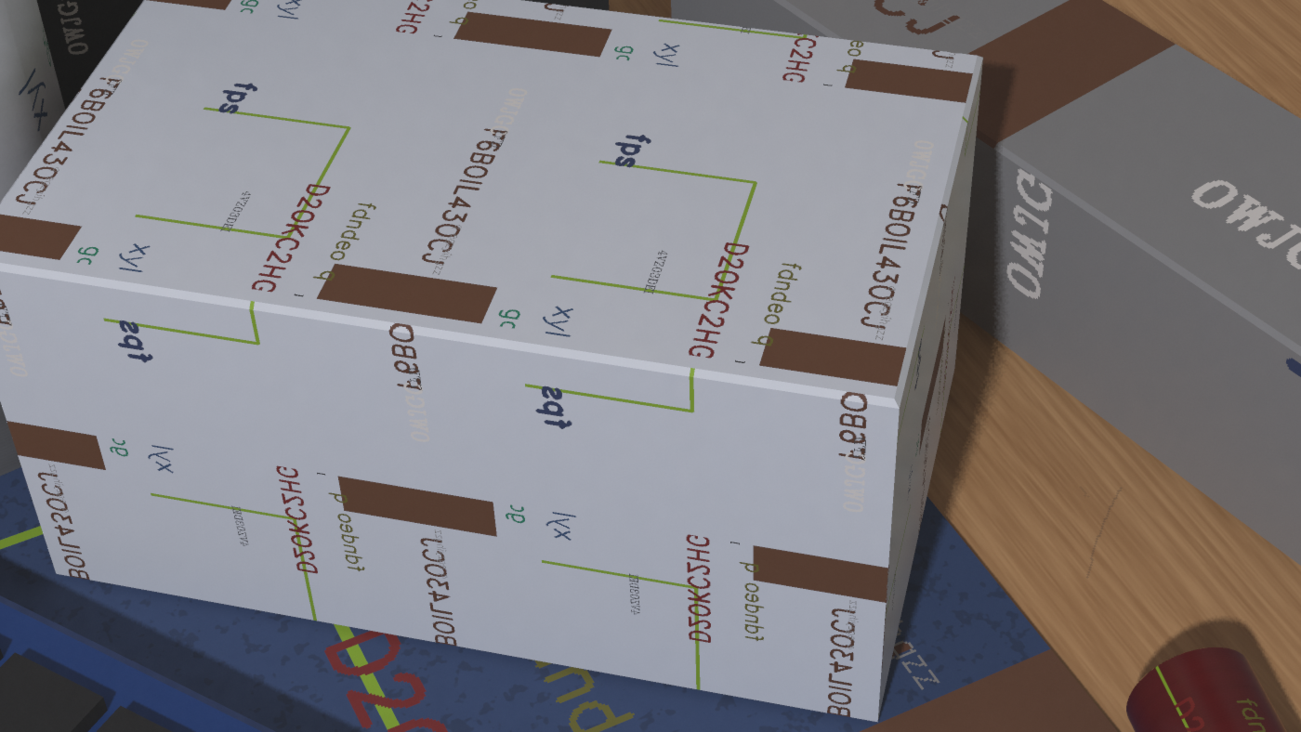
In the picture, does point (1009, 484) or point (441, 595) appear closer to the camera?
point (441, 595)

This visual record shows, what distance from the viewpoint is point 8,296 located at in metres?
0.30

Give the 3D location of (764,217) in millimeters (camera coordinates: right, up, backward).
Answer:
(15, 20, -300)

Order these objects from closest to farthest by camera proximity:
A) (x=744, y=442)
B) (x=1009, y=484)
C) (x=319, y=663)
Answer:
(x=744, y=442) < (x=319, y=663) < (x=1009, y=484)

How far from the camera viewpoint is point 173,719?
0.31 meters

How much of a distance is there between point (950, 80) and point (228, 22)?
0.11 metres

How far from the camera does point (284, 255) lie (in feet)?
0.98

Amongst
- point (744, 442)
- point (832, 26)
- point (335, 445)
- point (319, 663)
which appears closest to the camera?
point (744, 442)

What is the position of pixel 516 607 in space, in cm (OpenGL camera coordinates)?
(-1.9, -3.5, -32.1)

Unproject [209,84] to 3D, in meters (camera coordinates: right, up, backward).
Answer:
(-0.064, 0.041, -0.326)

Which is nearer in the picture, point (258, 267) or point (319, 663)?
point (258, 267)

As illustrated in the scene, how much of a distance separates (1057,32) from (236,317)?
0.509 ft

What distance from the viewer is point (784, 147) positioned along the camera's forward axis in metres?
0.31

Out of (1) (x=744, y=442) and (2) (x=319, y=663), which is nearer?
(1) (x=744, y=442)

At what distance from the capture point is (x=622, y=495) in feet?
0.98

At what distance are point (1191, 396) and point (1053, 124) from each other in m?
0.05

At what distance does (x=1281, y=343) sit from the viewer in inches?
12.60

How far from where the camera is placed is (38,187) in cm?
31.0

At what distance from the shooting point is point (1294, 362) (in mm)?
320

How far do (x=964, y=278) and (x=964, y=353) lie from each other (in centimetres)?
1.3

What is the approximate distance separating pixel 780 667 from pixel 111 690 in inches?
3.67

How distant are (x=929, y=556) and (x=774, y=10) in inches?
4.06

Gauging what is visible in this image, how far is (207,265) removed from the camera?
11.68 inches
